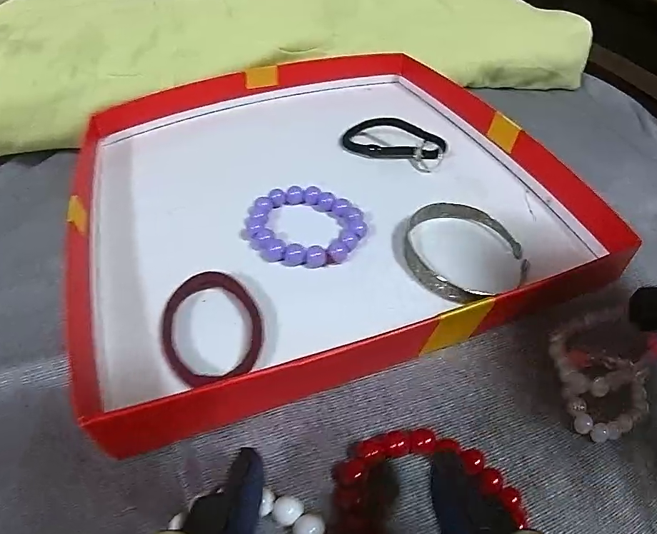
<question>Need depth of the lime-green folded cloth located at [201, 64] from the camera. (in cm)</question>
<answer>31.6cm</answer>
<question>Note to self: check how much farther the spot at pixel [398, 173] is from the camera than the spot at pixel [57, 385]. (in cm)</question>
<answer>10.1cm</answer>
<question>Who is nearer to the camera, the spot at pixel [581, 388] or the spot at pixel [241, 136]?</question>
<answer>the spot at pixel [581, 388]</answer>
